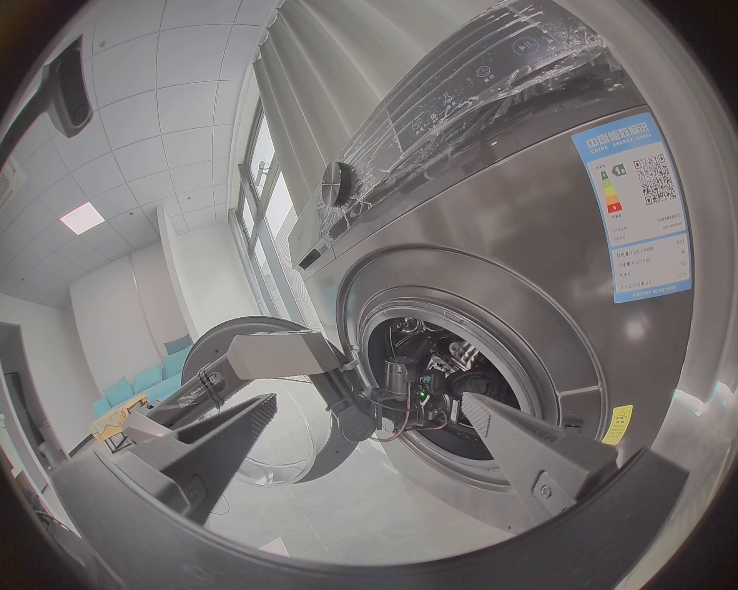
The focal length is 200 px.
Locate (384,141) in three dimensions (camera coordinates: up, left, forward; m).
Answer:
(0.147, -0.015, 0.163)

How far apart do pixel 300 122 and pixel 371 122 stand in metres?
1.06

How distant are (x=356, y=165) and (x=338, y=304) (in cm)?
24.5

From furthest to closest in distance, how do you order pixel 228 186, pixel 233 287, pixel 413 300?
pixel 233 287 > pixel 228 186 > pixel 413 300

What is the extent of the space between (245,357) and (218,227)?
4195 mm

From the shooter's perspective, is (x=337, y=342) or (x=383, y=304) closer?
(x=383, y=304)

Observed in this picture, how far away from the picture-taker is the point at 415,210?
173 millimetres

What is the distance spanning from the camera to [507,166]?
0.10m

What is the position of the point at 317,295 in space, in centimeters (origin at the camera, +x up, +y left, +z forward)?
(-0.4, 11.3, 43.6)

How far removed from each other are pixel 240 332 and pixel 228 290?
11.830 feet

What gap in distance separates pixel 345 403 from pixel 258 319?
0.823 ft

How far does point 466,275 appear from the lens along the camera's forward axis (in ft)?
0.54

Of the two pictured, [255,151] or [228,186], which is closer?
[255,151]

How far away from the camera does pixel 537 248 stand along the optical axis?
110mm

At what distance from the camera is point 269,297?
3.47 meters

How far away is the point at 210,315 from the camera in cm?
287.7

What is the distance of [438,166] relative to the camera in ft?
0.45

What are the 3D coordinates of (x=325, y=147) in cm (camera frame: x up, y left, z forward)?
(67.7, 19.7, 78.0)

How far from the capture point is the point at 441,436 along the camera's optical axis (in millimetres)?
330

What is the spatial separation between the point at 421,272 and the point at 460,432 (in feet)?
1.12

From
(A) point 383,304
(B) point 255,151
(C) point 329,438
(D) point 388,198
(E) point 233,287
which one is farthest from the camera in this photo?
(E) point 233,287

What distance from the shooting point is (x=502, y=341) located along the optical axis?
0.16 metres
